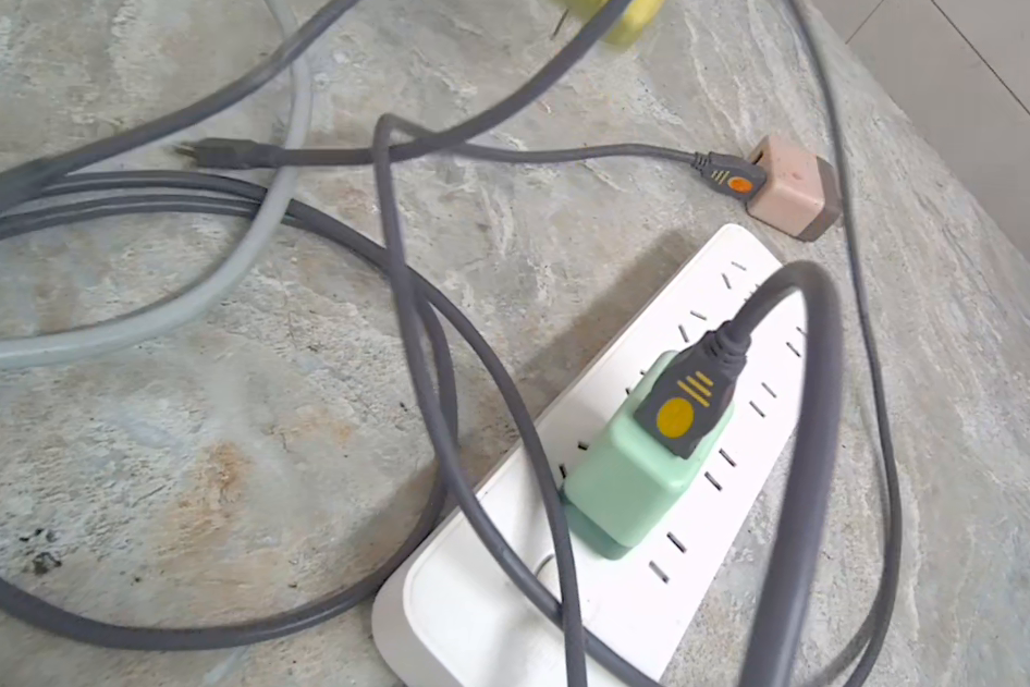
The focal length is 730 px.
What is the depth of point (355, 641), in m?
0.195
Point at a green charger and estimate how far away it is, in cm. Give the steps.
Position in the image: (605, 488)
Opposite edges: (624, 403), (704, 464)
Span in the image = sqrt((704 - 624)**2 + (464 - 403)**2) = 101 px
Actual span ~ 2.6 cm
Depth = focal length * actual span / span in the image = 730 * 2.6 / 101 = 18.8 cm
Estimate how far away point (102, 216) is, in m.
0.215
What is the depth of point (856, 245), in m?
0.415
